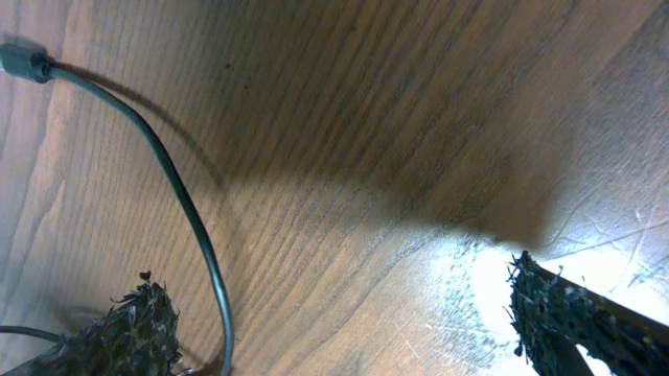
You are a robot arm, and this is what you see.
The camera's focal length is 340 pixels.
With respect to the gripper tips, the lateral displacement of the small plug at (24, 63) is 15.1 cm left.
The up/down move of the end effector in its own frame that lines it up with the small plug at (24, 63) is 5.8 cm up.
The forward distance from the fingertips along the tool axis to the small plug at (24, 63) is 10.3 cm.
